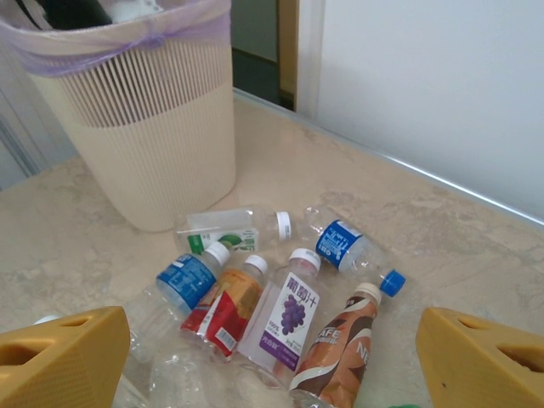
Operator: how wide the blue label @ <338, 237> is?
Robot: The blue label @ <338, 237>: about 3.7 centimeters.
